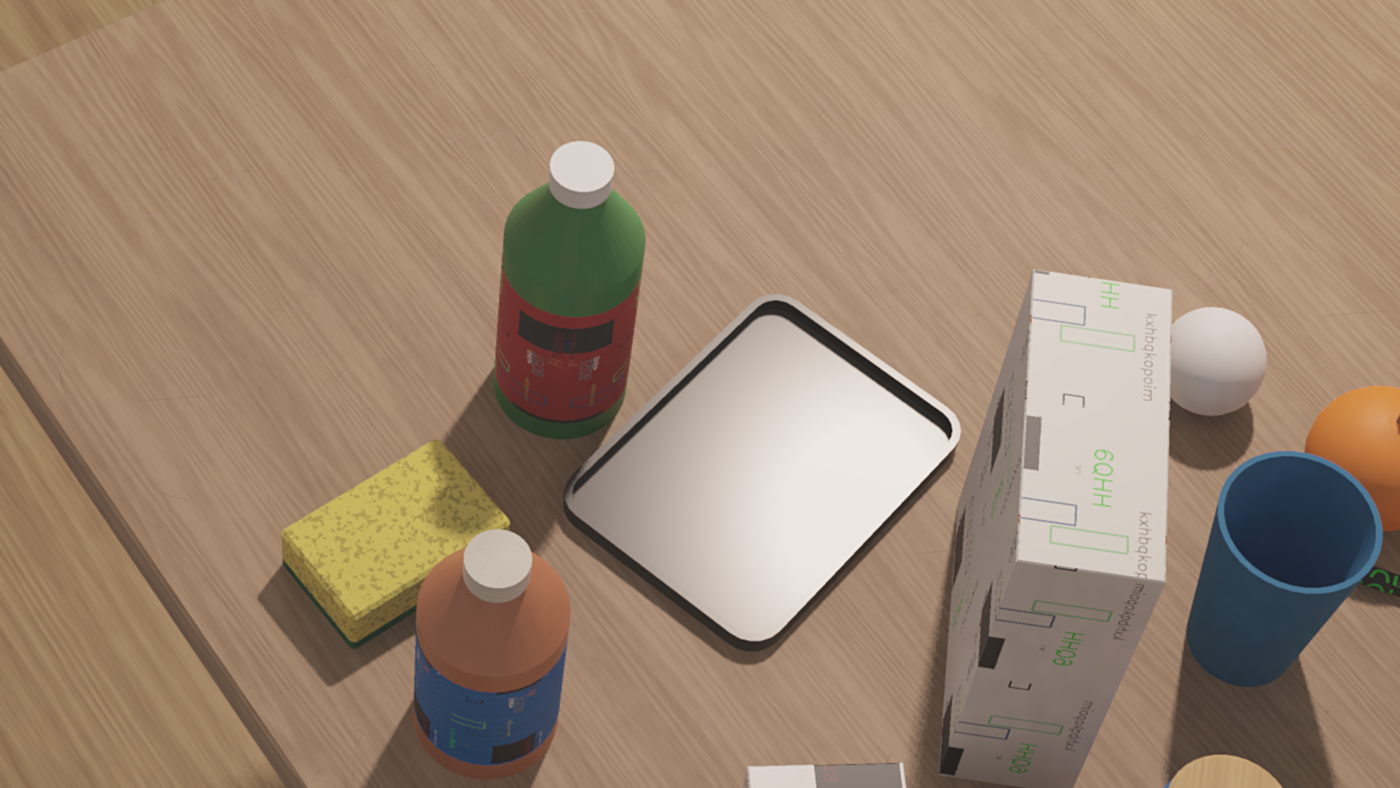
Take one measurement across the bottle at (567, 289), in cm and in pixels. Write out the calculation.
Physical size ≈ 6.8 cm
Endpoints: (500, 282), (638, 297)
Apparent size = sqrt((638 - 500)^2 + (297 - 282)^2) = 139 px
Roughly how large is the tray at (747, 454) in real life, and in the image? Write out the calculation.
Physical size ≈ 13.8 cm
Endpoints: (670, 381), (856, 557)
Apparent size = sqrt((856 - 670)^2 + (557 - 381)^2) = 256 px
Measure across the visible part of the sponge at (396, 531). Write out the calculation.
Physical size ≈ 9.9 cm
Endpoints: (312, 601), (468, 473)
Apparent size = sqrt((468 - 312)^2 + (601 - 473)^2) = 202 px
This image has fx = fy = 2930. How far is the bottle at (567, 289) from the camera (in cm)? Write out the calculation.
Distance = focal length * physical size / apparent size = 2930 * 6.8 / 139 = 143.3 cm
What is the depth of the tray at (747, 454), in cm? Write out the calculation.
Distance = focal length * physical size / apparent size = 2930 * 13.8 / 256 = 157.9 cm
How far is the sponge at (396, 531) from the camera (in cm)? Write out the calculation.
Distance = focal length * physical size / apparent size = 2930 * 9.9 / 202 = 143.6 cm
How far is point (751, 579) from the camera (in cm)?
146.5
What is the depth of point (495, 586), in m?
1.28
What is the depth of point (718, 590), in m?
1.46
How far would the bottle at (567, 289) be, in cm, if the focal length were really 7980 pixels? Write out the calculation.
Distance = focal length * physical size / apparent size = 7980 * 6.8 / 139 = 390.4 cm
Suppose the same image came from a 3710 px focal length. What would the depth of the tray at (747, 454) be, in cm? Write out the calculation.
Distance = focal length * physical size / apparent size = 3710 * 13.8 / 256 = 200.0 cm
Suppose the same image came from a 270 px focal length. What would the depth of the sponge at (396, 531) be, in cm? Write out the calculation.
Distance = focal length * physical size / apparent size = 270 * 9.9 / 202 = 13.2 cm
